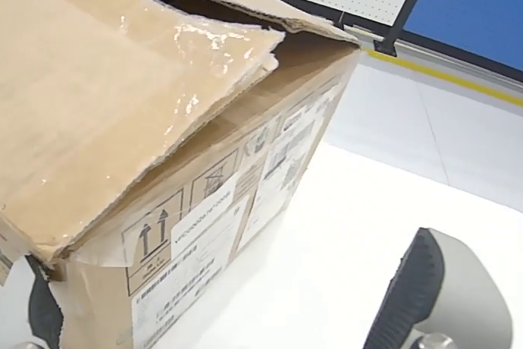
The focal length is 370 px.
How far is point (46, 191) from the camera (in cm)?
12.7
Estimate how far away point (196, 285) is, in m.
0.258
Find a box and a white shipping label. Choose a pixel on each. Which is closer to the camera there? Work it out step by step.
Box: at (83, 95), depth ≈ 14.5 cm
White shipping label: at (174, 290), depth ≈ 22.6 cm
Comparison: 14.5 < 22.6
Answer: box
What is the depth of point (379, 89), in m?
1.721
